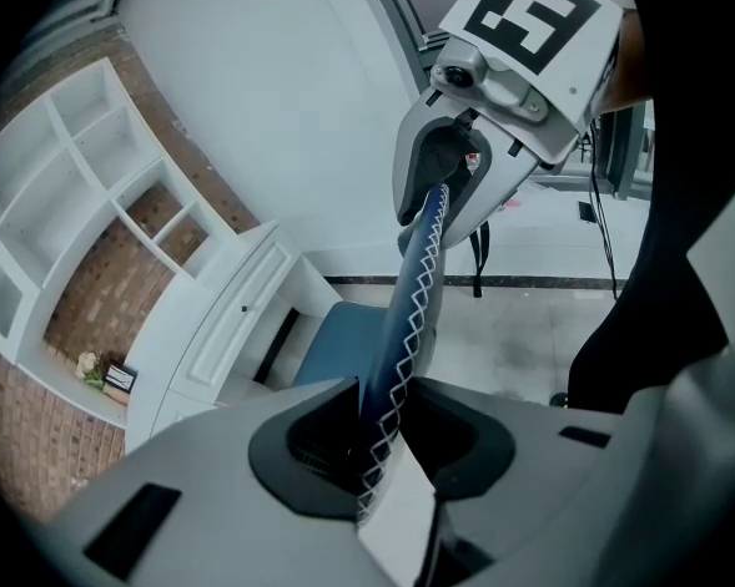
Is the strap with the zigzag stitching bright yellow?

No, it's dark blue.

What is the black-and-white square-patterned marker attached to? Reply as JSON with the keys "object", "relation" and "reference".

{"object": "black-and-white marker", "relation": "on", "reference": "the other gripper"}

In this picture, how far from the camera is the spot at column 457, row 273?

About 92.1 centimetres from the camera.

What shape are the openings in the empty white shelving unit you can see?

Roughly rectangular

